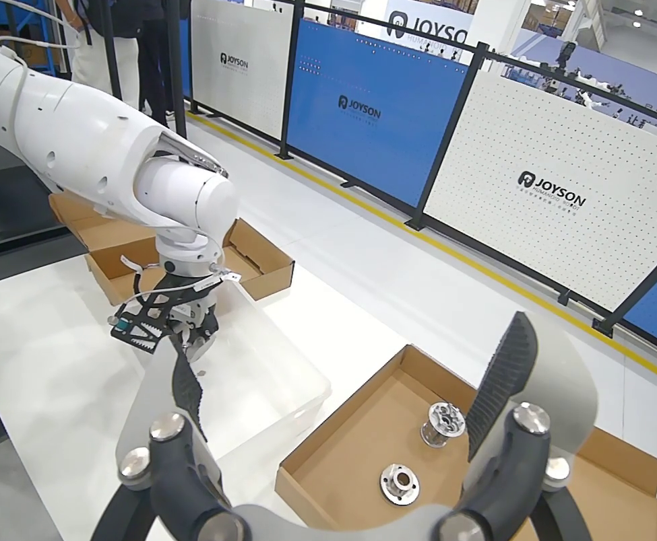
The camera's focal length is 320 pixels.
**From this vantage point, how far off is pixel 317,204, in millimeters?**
2374

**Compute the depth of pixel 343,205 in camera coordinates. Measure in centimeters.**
241.3

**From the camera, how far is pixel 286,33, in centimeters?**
250.2

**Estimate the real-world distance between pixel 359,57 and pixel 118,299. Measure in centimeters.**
224.2

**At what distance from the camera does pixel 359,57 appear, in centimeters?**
220.7

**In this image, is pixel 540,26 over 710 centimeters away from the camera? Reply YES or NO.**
NO

